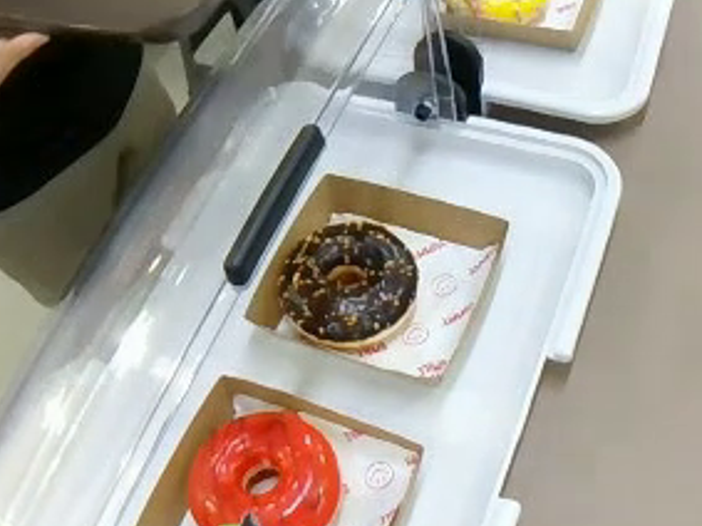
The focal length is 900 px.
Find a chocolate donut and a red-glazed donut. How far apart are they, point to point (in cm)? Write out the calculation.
Chocolate donut: at (351, 276), depth ≈ 59.5 cm
Red-glazed donut: at (269, 445), depth ≈ 52.3 cm
Gap in the image plane ≈ 10.8 cm
Depth gap = 59.5 − 52.3 = 7.2 cm
Straight-line distance = √(gap in the image plane² + depth gap²) = √(10.8² + 7.2²) = 13.0 cm
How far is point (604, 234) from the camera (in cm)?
60.6
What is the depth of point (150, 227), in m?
0.44
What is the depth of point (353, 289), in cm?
59.0
